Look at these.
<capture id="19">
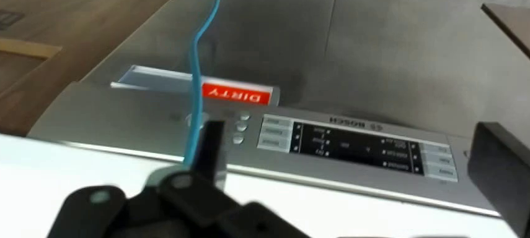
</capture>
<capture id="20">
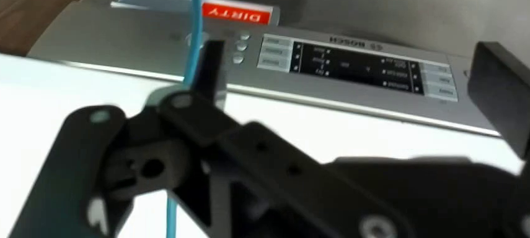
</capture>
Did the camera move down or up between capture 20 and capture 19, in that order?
up
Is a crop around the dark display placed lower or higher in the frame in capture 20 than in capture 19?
higher
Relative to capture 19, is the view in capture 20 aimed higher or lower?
lower
